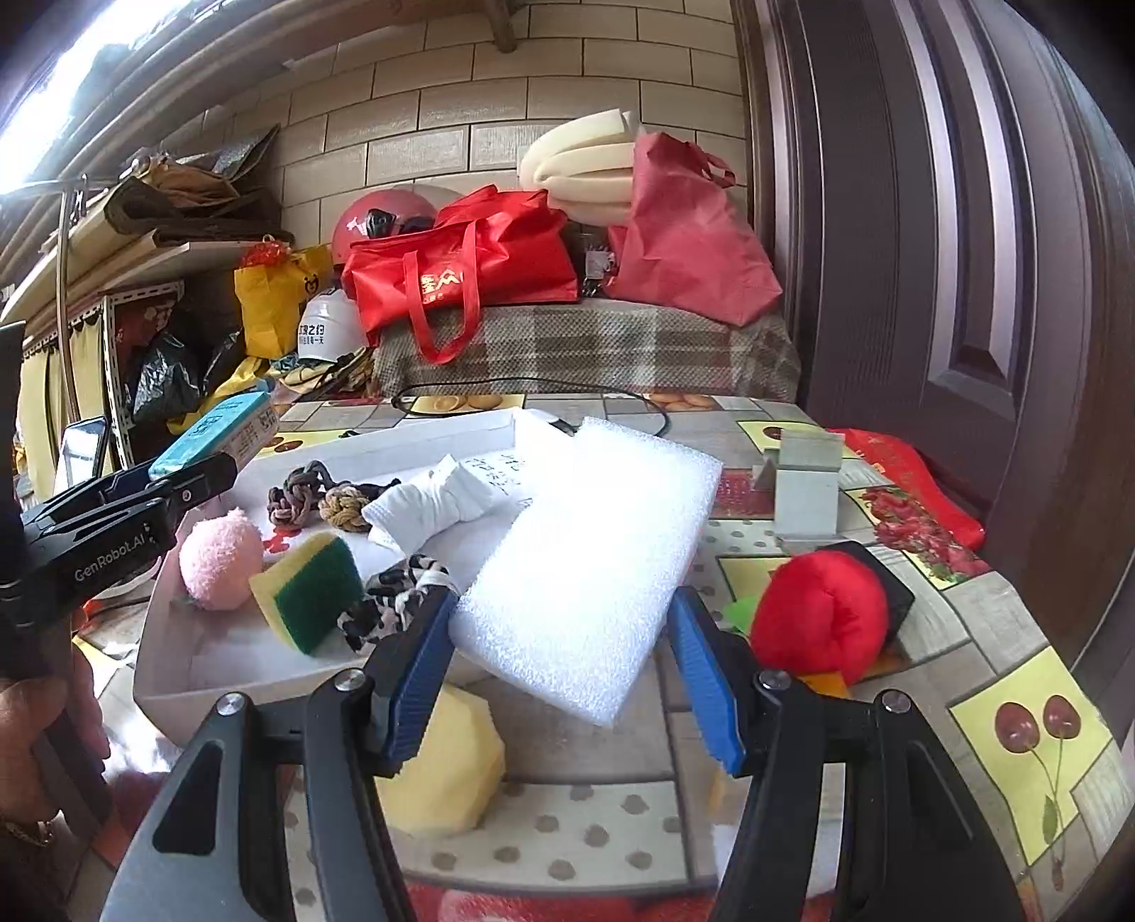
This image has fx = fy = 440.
Query: What's the minimum gripper opening that fits around the white foam sheet near (565, 609) in millimeters? Just the number.
Result: 49
Query: Would you say the white foam sheet near (565, 609) or the shallow white cardboard box near (234, 657) is farther from the camera?
Result: shallow white cardboard box
